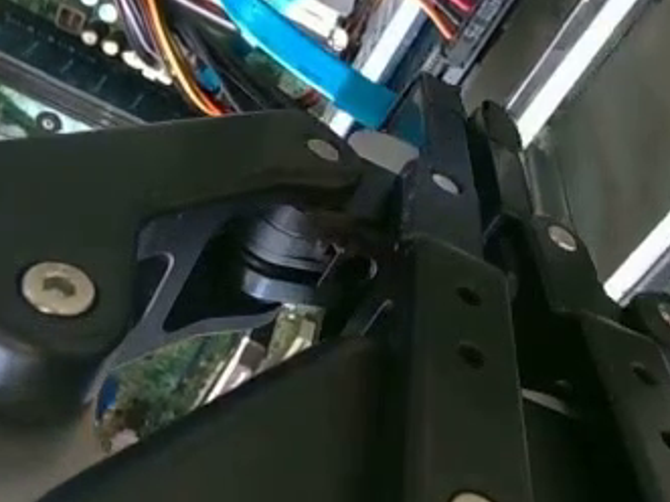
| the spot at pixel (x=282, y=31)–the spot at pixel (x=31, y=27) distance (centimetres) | 20.9 |
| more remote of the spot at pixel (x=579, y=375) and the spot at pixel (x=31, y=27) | spot at pixel (x=31, y=27) |
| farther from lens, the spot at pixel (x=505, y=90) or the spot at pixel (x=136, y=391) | spot at pixel (x=136, y=391) |
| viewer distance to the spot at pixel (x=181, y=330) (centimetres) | 10.9 |
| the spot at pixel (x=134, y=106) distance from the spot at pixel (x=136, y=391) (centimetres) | 19.8 |
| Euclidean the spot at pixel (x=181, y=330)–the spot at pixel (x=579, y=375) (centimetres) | 5.2 |
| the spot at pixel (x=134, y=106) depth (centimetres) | 33.1 |
